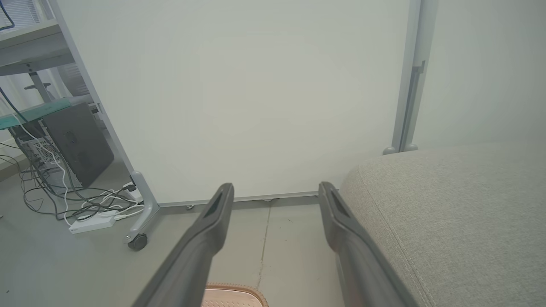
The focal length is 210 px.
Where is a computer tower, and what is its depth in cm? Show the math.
Pixel: (69, 128)
Opposite edges: (47, 115), (85, 186)
Apparent size = sqrt((85 - 47)**2 + (186 - 115)**2) = 81 px
Real size ~ 45.3 cm
Distance = focal length * real size / apparent size = 210 * 45.3 / 81 = 117.4 cm
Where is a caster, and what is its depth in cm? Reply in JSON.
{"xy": [139, 242], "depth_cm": 76.8}
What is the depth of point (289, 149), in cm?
74.0
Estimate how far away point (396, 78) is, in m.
0.61
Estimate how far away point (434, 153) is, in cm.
41.3
